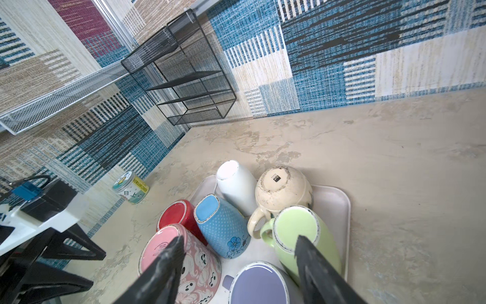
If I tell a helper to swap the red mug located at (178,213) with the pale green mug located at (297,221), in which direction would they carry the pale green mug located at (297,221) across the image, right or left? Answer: left
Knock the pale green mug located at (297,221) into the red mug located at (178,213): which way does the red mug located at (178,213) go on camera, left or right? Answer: left
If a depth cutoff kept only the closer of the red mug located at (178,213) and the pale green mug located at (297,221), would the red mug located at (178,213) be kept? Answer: no
